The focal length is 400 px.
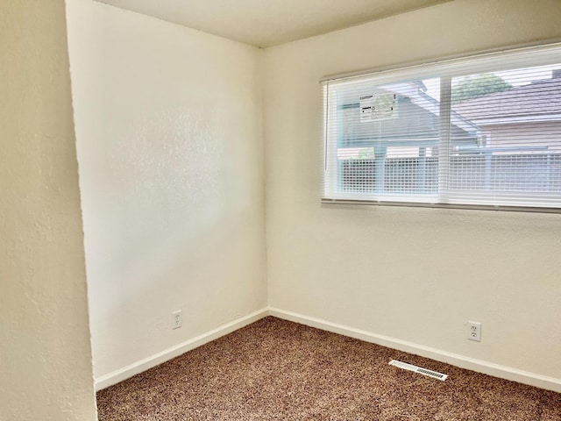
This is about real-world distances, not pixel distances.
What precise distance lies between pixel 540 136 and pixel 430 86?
27.7 inches

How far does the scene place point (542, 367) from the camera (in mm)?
2359

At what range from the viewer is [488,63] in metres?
2.36

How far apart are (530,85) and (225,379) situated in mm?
2481

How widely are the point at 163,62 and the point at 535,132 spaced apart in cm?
230

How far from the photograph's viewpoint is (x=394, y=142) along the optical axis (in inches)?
110

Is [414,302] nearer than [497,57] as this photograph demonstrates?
No

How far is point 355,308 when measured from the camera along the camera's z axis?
10.1 ft

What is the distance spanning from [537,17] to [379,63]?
3.06ft

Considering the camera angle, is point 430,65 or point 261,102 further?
point 261,102

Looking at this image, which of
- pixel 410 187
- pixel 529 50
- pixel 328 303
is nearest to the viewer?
pixel 529 50

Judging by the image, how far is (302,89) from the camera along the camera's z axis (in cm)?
320

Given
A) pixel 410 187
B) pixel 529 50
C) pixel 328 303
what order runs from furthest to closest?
pixel 328 303 > pixel 410 187 > pixel 529 50

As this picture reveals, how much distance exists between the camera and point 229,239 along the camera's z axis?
3.23 m

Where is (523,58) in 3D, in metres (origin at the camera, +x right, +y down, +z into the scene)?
(1.36, -0.85, 2.26)

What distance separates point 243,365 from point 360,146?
174cm

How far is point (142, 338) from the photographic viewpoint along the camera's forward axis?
2660 mm

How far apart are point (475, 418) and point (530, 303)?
751 mm

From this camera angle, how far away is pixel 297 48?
319 centimetres

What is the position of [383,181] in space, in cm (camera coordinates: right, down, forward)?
(73, -21, 287)

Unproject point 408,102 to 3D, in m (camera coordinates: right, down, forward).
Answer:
(0.86, -0.73, 2.71)

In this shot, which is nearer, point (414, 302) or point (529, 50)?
point (529, 50)

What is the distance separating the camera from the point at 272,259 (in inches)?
140
